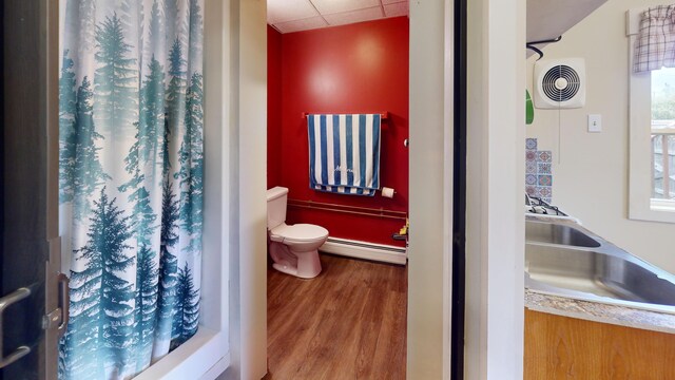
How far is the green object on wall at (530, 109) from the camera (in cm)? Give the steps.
Endpoints: (528, 90), (528, 124)
Real size: about 15.7 cm
Size in the image = 124 - 90 = 34 px
Focal length: about 260 px
Distance from the camera = focal length * real size / size in the image = 260 * 15.7 / 34 = 120.1 cm
